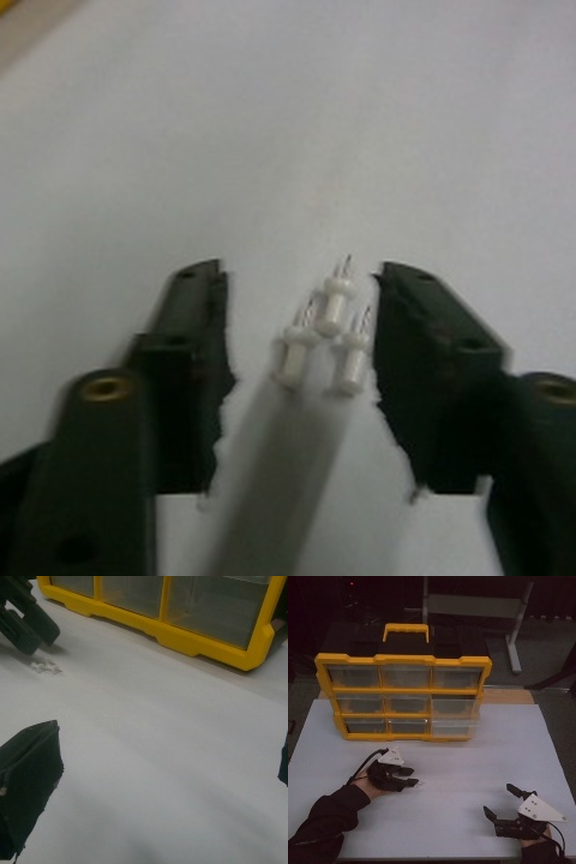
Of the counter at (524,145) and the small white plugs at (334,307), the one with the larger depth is the counter.
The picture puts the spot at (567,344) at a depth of 14.4 cm.
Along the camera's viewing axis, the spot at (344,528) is 11.0 cm out.
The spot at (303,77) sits 17.9 cm from the camera.
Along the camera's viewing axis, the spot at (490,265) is 15.2 cm out.
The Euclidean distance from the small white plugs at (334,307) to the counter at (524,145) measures 9.8 cm.
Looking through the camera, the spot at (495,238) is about 15.8 cm away.
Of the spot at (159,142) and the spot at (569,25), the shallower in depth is the spot at (159,142).
